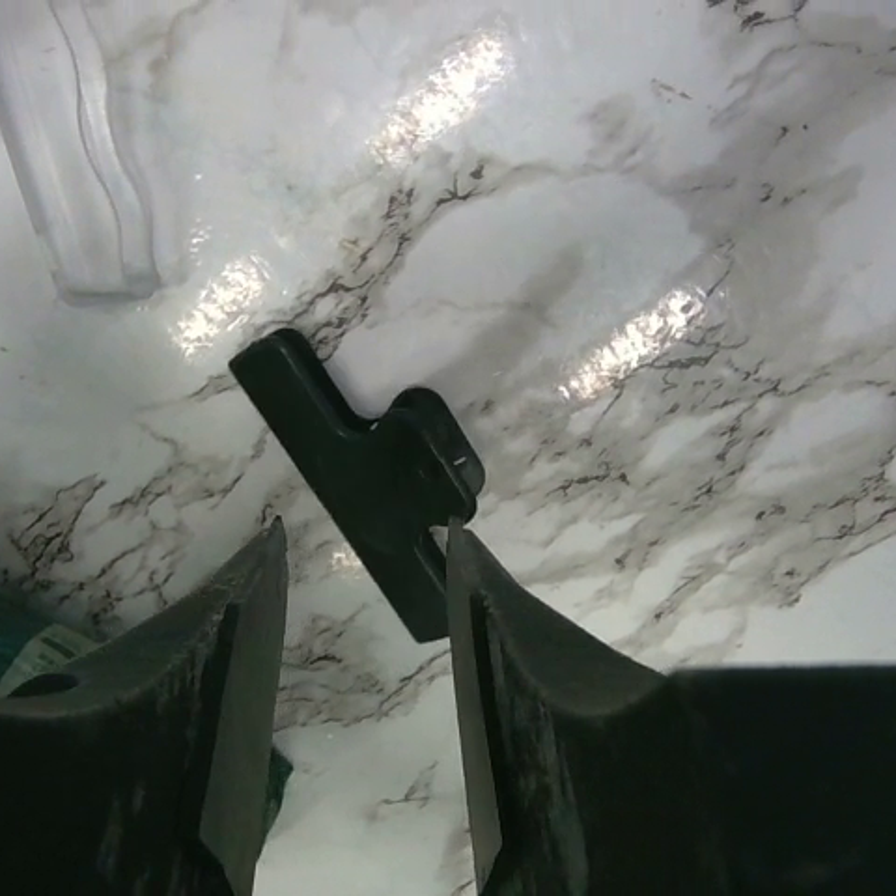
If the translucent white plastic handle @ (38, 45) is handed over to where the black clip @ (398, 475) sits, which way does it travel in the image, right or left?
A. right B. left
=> A
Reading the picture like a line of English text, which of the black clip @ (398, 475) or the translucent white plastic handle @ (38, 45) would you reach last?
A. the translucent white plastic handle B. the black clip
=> B
